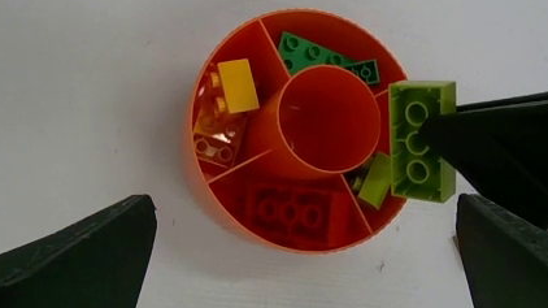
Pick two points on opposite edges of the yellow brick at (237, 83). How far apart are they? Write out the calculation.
Real span ≈ 3.0 cm
Edge pixels: (232, 62), (244, 111)
Span in the image = √((244 − 232)² + (111 − 62)²) = 50 px
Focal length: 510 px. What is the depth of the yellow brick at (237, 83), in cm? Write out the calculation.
Depth = focal length × real span ÷ span in the image = 510 × 3.0 ÷ 50 = 30.6 cm
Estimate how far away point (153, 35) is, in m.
0.371
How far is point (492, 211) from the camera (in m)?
0.125
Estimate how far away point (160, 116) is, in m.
0.364
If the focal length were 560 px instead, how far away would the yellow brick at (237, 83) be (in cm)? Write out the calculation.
Depth = focal length × real span ÷ span in the image = 560 × 3.0 ÷ 50 = 33.6 cm
